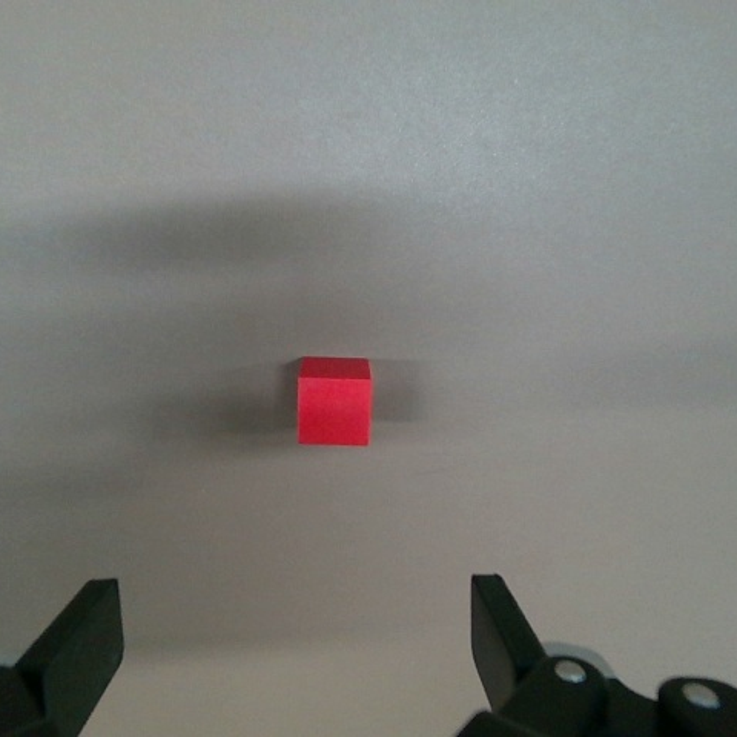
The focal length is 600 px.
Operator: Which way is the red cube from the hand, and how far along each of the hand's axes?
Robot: right: 1.1 cm, up: 3.9 cm and forward: 12.7 cm
